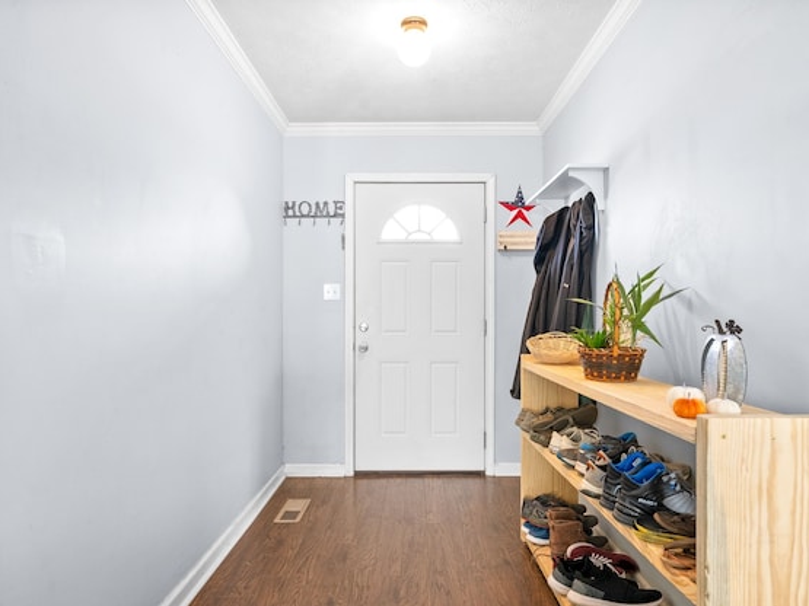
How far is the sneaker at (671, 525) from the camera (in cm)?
124.0
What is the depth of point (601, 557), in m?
1.880
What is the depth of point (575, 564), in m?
1.777
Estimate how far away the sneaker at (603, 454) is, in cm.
175.0
